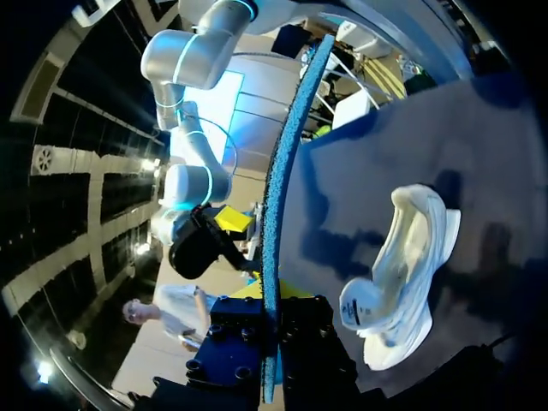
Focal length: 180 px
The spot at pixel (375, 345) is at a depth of 18.3cm.
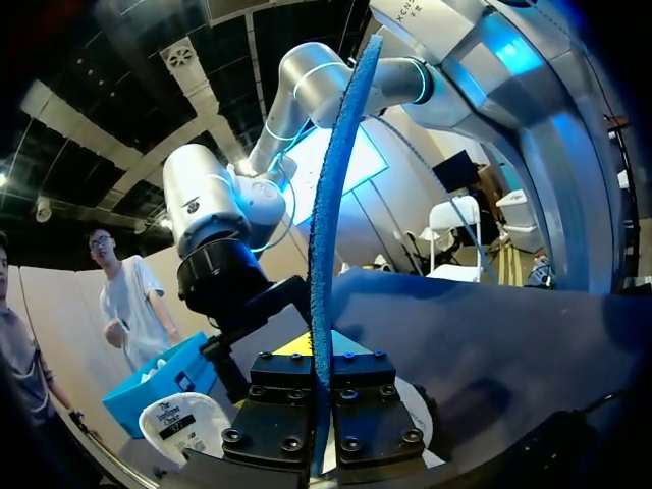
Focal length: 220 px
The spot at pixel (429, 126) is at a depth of 44.8cm.
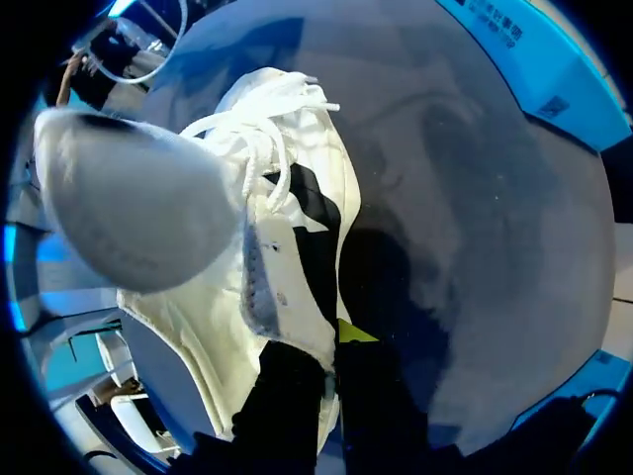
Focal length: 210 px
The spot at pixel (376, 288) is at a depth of 15.5cm.
